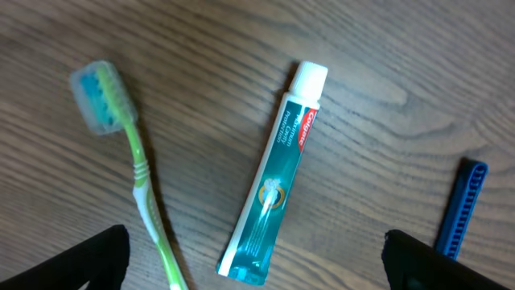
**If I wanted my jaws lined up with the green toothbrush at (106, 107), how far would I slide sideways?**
Left 8.4 centimetres

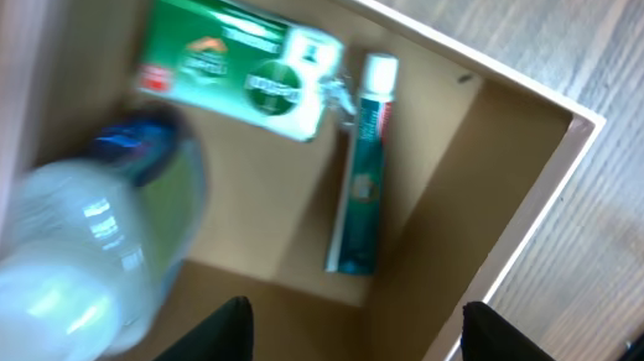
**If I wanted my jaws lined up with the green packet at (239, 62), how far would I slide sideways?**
Left 5.8 centimetres

